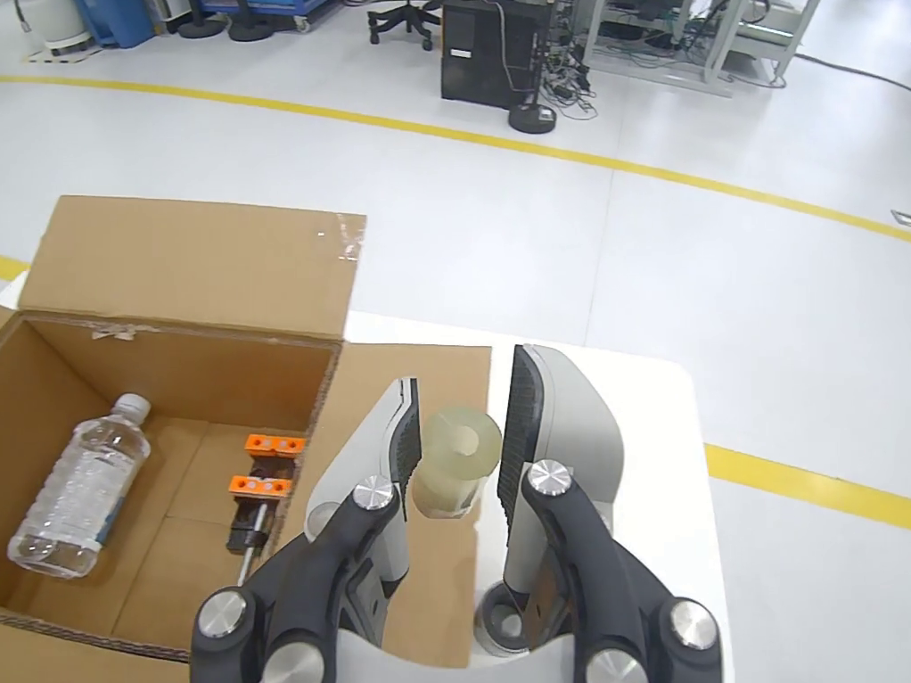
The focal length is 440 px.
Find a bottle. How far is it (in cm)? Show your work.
Pixel: (60, 538)
Edges: (54, 466), (120, 504)
Size in the image = √((120 − 54)² + (504 − 466)²) = 76 px
Physical size ≈ 6.7 cm
Distance = focal length × physical size ÷ size in the image = 440 × 6.7 ÷ 76 = 38.8 cm
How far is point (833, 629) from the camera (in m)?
0.92
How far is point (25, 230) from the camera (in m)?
1.55
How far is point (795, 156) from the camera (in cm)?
224.4
